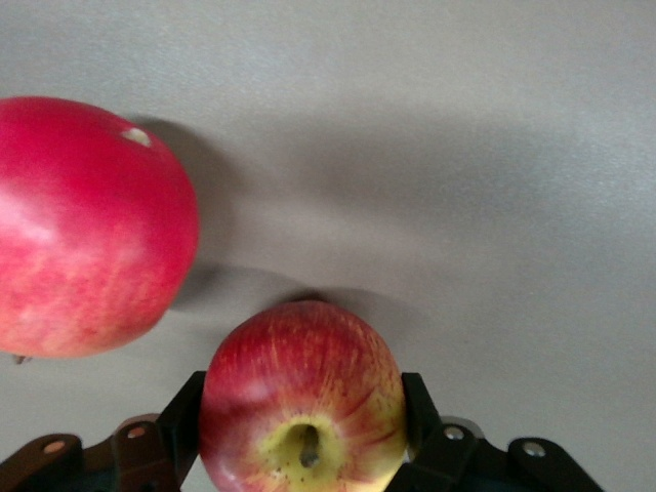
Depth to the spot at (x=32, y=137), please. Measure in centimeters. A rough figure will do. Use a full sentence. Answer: The spot at (x=32, y=137) appears at a camera distance of 10 centimeters.
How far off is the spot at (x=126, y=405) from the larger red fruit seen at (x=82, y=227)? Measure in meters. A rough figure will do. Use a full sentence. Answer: The direct distance between the larger red fruit seen at (x=82, y=227) and the spot at (x=126, y=405) works out to 0.13 meters.
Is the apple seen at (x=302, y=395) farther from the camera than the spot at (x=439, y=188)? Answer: No
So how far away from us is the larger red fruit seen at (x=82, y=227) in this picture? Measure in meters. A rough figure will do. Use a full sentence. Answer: The larger red fruit seen at (x=82, y=227) is at a depth of 0.10 meters.
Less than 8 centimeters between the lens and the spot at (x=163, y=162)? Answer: No
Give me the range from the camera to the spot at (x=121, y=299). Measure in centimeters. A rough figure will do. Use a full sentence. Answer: The range from the camera to the spot at (x=121, y=299) is 11 centimeters.
